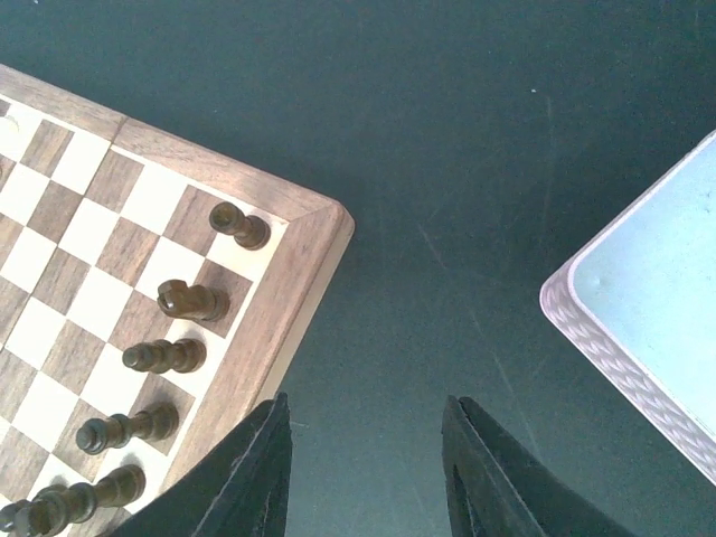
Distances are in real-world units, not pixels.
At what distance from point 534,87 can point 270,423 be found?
21.8 cm

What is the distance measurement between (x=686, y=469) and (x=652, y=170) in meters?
0.131

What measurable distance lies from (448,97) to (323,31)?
8.8 centimetres

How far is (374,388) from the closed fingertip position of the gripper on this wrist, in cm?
12.0

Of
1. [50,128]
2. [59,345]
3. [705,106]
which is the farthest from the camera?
[50,128]

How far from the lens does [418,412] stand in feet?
0.676

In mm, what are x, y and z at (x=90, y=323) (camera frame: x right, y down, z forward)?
(-138, 28, 227)

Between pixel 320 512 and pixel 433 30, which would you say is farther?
pixel 433 30

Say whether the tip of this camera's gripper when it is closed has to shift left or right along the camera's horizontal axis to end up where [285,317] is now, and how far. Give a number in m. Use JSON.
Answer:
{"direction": "left", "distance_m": 0.034}

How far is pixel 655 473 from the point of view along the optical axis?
18.0 cm

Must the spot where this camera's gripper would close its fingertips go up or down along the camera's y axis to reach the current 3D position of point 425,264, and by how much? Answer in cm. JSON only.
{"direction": "up", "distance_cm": 3.6}

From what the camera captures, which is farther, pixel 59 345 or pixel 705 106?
pixel 59 345

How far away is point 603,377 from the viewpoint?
191mm

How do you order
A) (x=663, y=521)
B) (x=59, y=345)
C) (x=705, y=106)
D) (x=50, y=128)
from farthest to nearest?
(x=50, y=128), (x=59, y=345), (x=705, y=106), (x=663, y=521)

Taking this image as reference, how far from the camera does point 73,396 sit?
22.1 cm

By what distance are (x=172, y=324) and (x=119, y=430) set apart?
0.056m

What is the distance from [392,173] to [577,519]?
0.198 meters

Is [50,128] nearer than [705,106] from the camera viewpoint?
No

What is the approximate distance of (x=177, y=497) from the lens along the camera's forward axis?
0.182 ft

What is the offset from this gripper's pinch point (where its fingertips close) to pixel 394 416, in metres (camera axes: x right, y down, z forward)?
(0.017, 0.037, 0.113)

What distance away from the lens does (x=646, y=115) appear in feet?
0.684

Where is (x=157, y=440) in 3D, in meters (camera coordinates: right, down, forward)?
(-0.090, 0.078, 0.200)

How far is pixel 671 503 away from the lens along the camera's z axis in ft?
0.582

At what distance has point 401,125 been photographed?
236 mm

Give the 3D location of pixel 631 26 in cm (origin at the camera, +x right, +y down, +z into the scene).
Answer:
(14.0, -12.3, 21.8)

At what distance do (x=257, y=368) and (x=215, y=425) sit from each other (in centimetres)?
3.3

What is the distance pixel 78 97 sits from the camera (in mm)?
258
